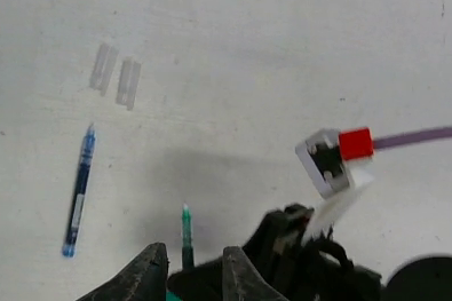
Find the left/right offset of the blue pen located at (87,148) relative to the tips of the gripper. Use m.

0.107 meters to the left

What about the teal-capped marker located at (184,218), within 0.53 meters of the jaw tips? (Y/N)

Y

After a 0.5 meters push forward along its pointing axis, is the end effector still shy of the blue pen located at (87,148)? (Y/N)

N

